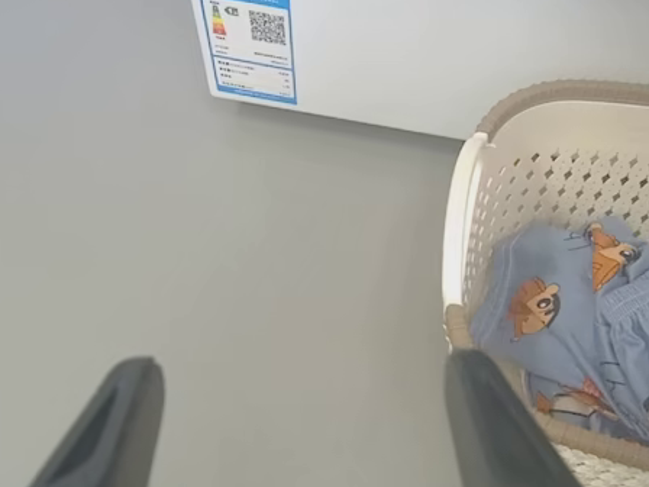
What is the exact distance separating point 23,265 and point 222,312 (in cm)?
15.0

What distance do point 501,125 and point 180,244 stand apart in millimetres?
243

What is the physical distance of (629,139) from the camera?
0.43m

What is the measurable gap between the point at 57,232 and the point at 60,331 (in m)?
0.08

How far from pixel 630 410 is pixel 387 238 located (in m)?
0.21

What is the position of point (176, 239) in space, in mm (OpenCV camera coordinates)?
(-108, -2, 518)

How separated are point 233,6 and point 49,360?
26.5 cm

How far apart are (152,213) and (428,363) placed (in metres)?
0.23

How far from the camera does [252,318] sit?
19.13 inches

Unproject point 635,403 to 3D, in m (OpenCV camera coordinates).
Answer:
(0.160, 0.083, 0.369)

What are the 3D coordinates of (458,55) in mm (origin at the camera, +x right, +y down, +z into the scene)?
(87, -122, 470)

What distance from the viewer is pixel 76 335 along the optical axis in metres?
0.48

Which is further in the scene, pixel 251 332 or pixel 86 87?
pixel 86 87

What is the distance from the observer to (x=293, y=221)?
527 mm

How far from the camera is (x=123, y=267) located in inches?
19.97

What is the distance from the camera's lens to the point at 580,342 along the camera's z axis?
402mm

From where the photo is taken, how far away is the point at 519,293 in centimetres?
44.8

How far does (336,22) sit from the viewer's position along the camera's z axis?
47.0cm

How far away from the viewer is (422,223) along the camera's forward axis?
52.5cm
